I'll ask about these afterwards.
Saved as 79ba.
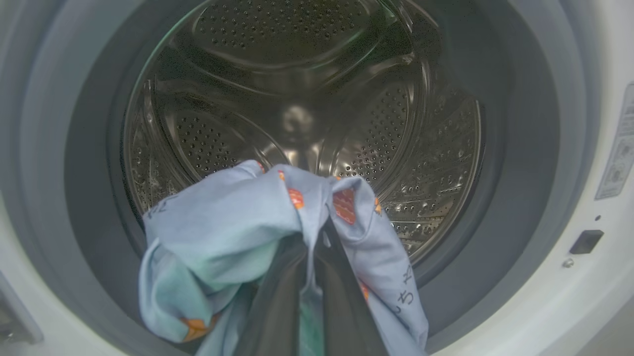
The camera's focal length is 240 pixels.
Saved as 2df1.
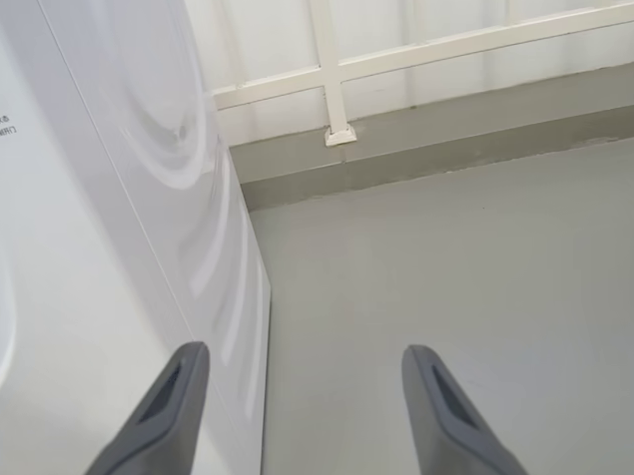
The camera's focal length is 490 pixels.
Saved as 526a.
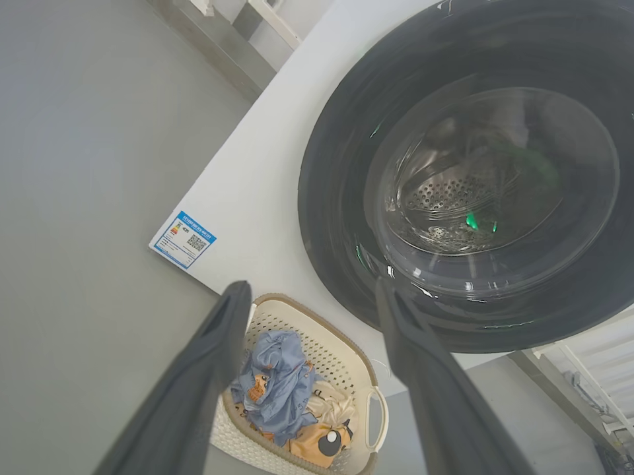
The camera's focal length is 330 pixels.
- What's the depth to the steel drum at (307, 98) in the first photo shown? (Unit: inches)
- around 16.0 inches
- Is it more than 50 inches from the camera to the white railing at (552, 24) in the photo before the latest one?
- nope
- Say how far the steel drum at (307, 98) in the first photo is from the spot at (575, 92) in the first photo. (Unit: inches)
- around 13.1 inches
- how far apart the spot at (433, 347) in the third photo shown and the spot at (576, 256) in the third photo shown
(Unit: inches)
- around 19.0 inches
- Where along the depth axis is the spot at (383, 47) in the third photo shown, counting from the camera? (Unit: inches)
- around 12.3 inches
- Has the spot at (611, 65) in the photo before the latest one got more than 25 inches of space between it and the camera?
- yep
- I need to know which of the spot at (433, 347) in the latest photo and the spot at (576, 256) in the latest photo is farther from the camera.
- the spot at (576, 256) in the latest photo
